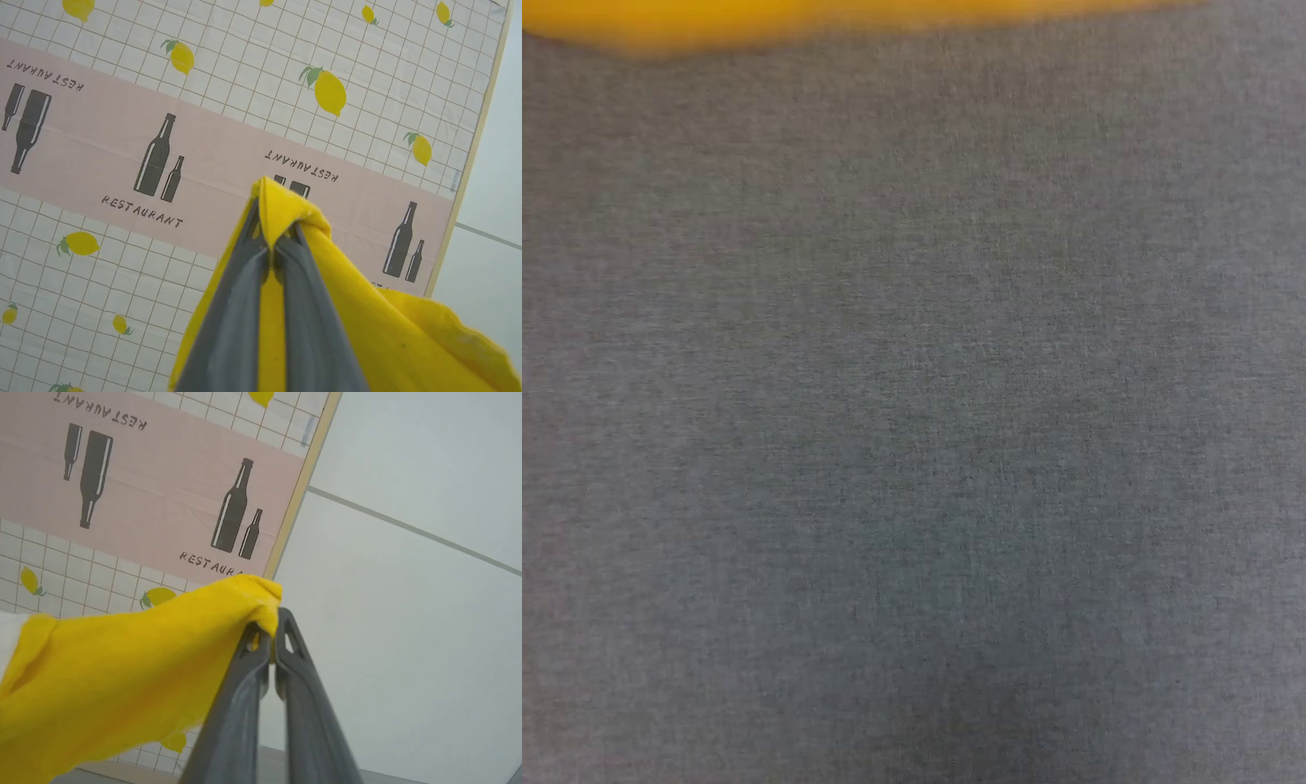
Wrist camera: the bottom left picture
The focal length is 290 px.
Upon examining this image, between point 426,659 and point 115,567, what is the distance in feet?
2.951

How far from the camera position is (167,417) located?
0.545m

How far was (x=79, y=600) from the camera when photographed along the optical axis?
621 millimetres

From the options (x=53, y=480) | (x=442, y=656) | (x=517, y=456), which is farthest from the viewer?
(x=442, y=656)

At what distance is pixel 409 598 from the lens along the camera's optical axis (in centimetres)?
81.6

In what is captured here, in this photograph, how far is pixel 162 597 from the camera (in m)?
0.623

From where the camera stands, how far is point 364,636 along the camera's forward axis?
84.6 centimetres

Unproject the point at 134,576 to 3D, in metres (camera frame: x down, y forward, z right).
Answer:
(-0.024, 0.609, -0.266)

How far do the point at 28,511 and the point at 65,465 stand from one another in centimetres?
12.5

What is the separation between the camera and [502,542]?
2.530ft

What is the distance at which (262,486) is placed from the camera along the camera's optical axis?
1.926ft

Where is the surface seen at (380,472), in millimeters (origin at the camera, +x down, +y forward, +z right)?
(-289, 714, 302)

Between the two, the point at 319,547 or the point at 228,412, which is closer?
the point at 228,412

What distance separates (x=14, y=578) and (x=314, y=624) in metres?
0.737

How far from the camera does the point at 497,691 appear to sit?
911 millimetres

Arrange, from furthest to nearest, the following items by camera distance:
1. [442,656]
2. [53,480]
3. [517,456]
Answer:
[442,656] → [517,456] → [53,480]

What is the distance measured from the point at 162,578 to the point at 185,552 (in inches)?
3.03

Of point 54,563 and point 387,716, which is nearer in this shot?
point 54,563

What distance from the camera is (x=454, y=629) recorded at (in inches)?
33.27

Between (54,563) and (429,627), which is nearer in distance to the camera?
(54,563)

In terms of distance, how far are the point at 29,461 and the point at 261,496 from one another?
45.8 centimetres

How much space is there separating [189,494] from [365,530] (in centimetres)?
46.2

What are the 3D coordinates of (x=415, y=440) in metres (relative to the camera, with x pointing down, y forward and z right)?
(-0.363, 0.691, 0.381)
